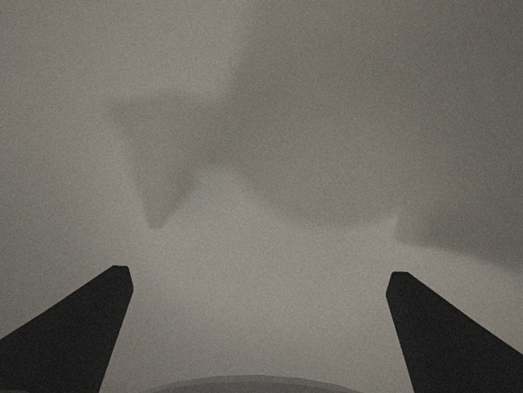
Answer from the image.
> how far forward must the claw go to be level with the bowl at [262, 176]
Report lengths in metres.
0.018
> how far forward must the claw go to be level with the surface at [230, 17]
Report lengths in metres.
0.008
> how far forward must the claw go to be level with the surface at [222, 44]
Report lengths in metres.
0.012
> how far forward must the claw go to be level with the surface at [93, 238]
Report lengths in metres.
0.015
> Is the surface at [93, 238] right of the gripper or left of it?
left
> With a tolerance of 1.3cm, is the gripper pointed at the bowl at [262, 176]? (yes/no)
no
